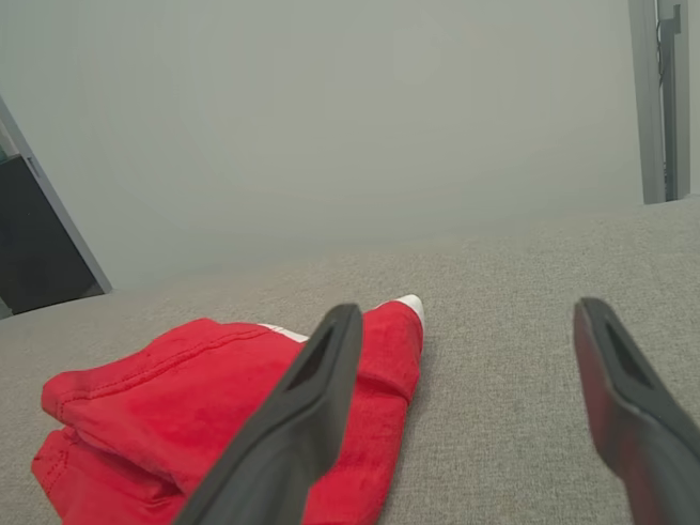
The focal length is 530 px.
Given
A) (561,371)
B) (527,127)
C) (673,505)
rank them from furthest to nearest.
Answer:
(527,127) > (561,371) > (673,505)

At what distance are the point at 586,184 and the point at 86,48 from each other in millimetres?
749

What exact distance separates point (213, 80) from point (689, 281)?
2.326ft

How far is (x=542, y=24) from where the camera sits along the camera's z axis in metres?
0.646

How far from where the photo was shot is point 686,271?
1.038ft

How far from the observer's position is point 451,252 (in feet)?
1.502

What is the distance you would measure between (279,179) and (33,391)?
0.481 m

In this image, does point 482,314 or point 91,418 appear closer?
point 91,418

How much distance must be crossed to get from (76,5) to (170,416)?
76.7 centimetres

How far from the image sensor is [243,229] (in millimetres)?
926

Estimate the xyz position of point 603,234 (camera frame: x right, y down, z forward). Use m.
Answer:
(0.204, -0.023, 0.401)

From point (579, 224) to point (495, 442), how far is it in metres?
0.261

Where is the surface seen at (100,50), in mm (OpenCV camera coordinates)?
(-350, -303, 845)

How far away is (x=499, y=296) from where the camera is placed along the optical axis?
0.360 metres

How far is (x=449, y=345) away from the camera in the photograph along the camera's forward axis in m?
0.326

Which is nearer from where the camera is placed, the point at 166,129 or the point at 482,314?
the point at 482,314

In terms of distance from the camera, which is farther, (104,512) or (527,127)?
(527,127)

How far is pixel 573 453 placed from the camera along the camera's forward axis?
0.739 feet

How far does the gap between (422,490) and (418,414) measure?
48 mm

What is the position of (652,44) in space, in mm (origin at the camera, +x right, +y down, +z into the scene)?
(383, -282, 619)

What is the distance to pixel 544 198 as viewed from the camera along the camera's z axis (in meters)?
0.750

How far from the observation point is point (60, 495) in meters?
0.256

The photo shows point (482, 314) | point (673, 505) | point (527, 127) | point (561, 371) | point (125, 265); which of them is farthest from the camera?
point (125, 265)
